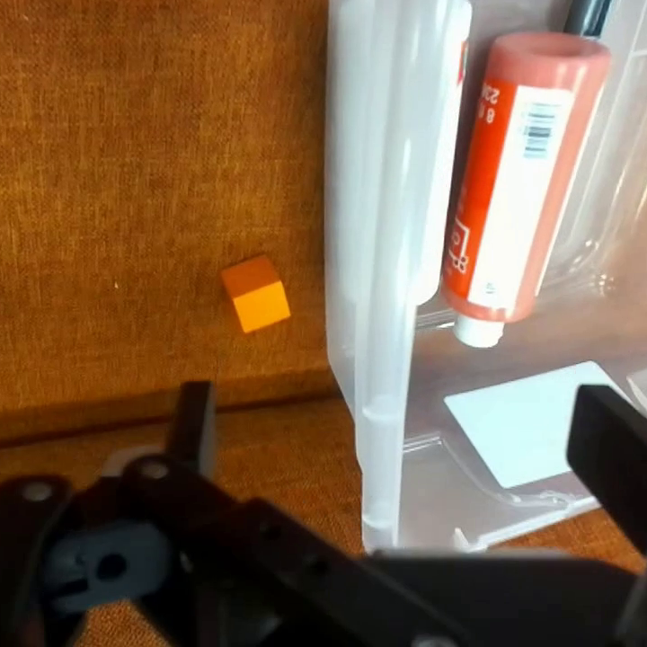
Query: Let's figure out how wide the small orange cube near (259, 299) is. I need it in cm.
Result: It's about 2.8 cm across.
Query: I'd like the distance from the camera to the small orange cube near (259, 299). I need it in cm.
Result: Around 34.6 cm.
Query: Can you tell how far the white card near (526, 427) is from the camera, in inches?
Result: Close to 14.7 in.
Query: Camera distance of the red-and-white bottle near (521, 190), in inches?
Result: About 11.9 in from the camera.
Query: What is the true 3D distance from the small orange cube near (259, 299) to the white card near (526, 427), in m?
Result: I'd say 0.169 m.
